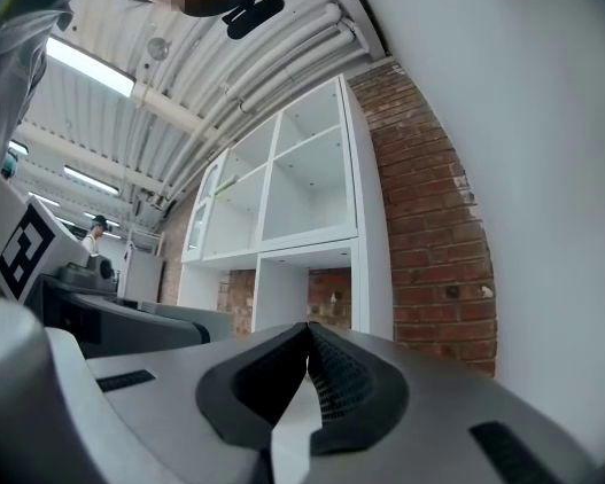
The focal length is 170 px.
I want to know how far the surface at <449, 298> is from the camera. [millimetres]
about 396 mm
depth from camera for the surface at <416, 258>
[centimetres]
about 48.1 cm
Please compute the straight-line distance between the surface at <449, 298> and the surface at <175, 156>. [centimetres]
about 319.3 cm
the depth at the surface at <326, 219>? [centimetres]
about 64.1 cm
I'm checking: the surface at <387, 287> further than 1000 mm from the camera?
no
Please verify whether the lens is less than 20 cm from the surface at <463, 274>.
no
